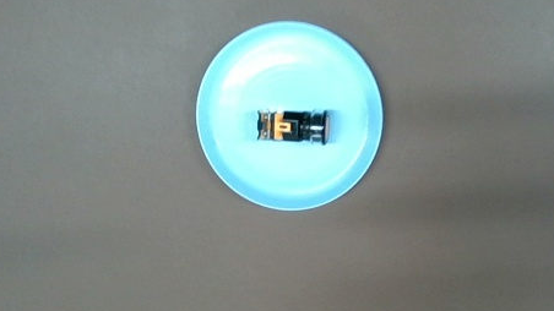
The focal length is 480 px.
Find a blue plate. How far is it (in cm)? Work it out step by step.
Pixel: (239, 159)
Endpoints: (196, 115), (383, 115)
Span in pixels = 383 - 196 = 187 px
Physical span ≈ 18.5 cm
Depth = focal length × physical span / span in pixels = 480 × 18.5 / 187 = 47.5 cm
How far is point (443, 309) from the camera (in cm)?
55.0
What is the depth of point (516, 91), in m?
0.484
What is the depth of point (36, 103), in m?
0.483
